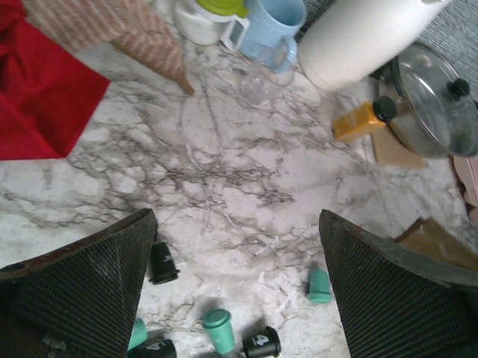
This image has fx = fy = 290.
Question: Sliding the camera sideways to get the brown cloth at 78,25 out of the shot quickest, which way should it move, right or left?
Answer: Right

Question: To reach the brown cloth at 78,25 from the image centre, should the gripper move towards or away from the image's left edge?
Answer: Towards

